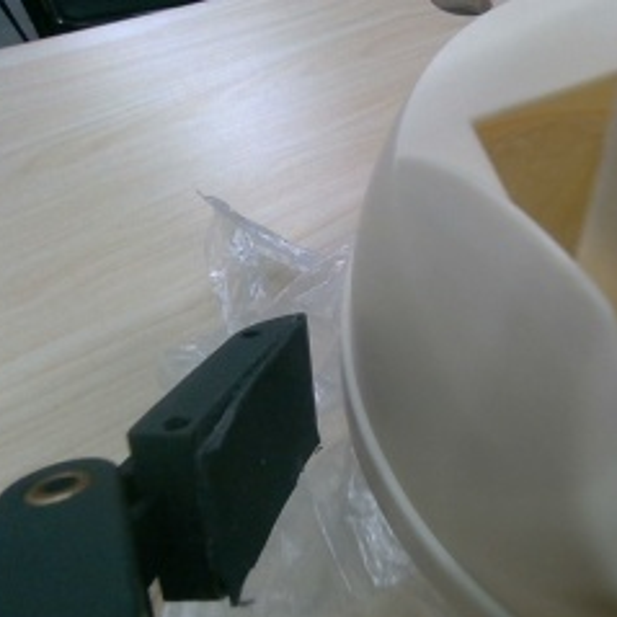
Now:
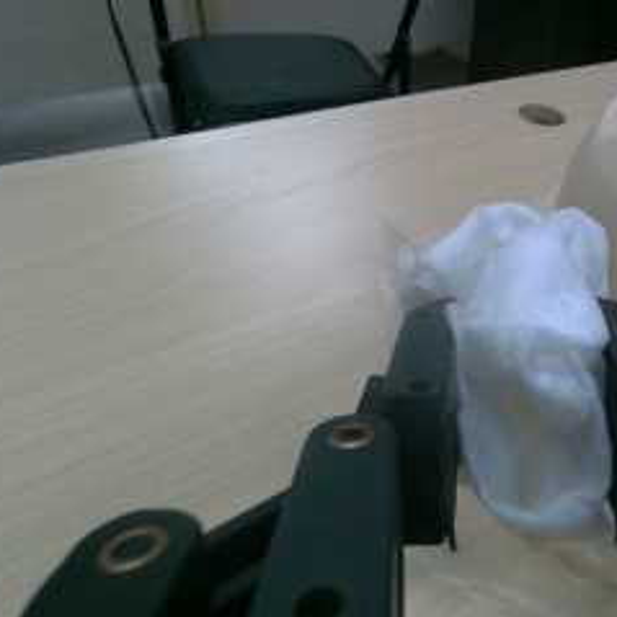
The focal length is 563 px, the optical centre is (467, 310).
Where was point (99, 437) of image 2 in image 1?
out of view
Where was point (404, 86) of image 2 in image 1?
out of view
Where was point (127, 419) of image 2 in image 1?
out of view
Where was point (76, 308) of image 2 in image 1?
out of view
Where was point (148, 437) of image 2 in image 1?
out of view
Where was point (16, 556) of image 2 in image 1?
out of view
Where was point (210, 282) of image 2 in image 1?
out of view
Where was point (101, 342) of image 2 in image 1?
out of view
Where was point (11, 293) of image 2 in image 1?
out of view
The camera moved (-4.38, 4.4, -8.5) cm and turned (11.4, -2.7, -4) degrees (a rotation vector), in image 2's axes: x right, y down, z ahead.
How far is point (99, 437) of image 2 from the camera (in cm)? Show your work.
In image 1: out of view, so can't triangulate
Estimated depth ≈ 25.0 cm
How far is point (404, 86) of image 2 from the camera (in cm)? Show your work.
In image 1: out of view, so can't triangulate
Estimated depth ≈ 120.3 cm
